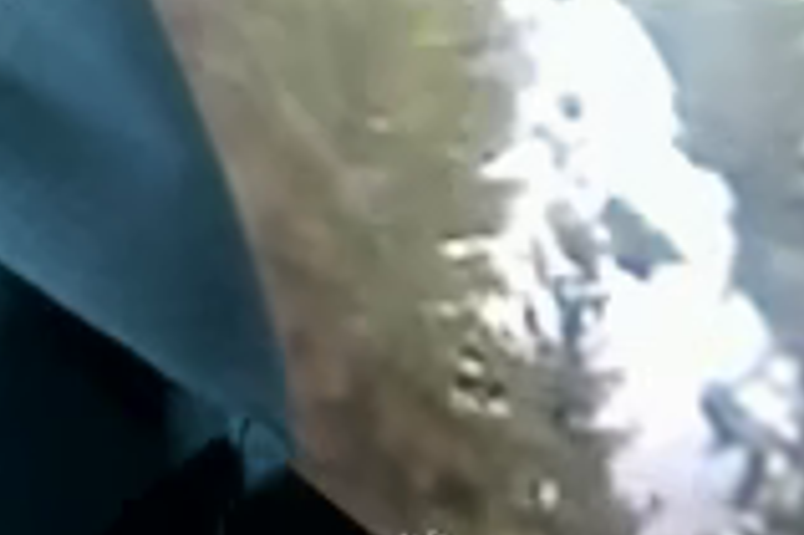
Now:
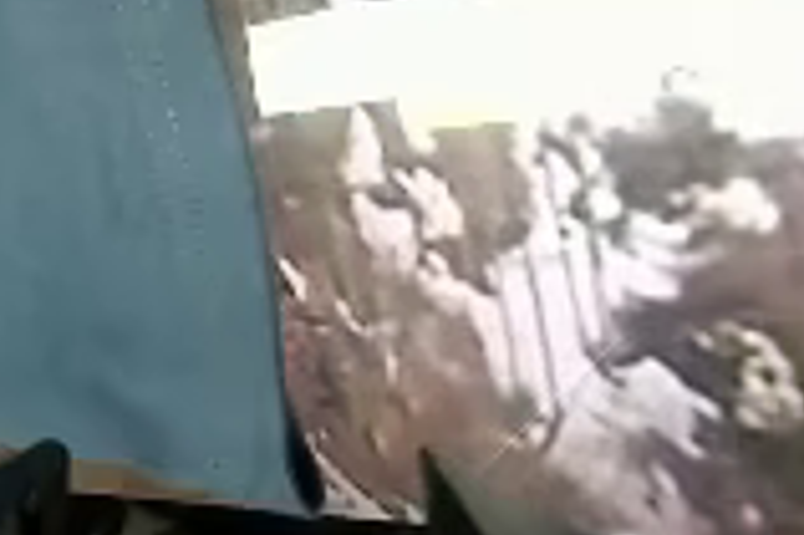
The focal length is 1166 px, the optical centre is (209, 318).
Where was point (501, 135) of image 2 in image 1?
moved
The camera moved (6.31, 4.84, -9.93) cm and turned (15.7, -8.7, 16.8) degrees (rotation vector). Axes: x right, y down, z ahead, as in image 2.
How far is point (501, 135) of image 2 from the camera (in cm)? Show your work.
Same point in image 1: it moved, so can't triangulate
Depth ≈ 19.4 cm
